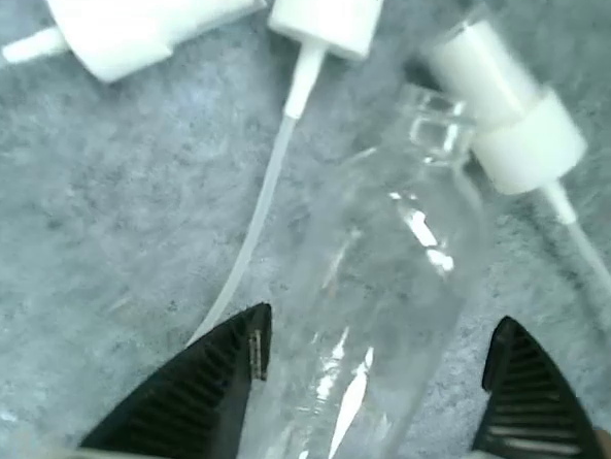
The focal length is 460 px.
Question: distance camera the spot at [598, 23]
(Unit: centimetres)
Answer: 12.1 centimeters.

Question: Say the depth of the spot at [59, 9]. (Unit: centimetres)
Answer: 9.8 centimeters.

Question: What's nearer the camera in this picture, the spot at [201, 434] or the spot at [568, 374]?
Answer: The spot at [201, 434].

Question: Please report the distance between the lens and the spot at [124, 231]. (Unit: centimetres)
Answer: 13.5 centimeters.

